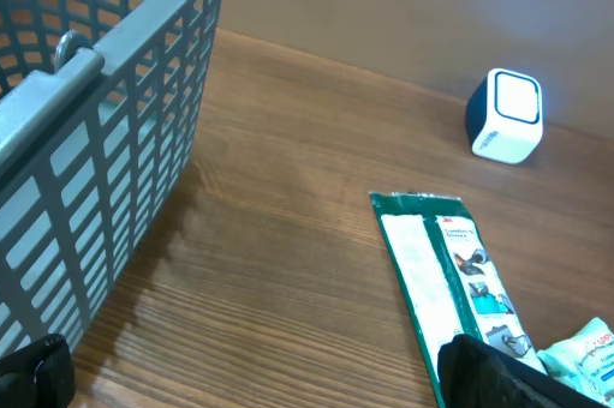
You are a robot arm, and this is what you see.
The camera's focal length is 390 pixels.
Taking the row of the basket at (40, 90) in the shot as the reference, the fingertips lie below it.
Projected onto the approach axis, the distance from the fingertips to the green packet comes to 27.4 centimeters.
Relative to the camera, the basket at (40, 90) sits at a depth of 13.8 centimeters.
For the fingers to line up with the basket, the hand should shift 7.8 centimeters to the left.
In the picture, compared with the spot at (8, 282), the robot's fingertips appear lower.
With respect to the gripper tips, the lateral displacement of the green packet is 21.5 centimeters to the right.
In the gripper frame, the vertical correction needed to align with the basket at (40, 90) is 5.2 centimeters up.
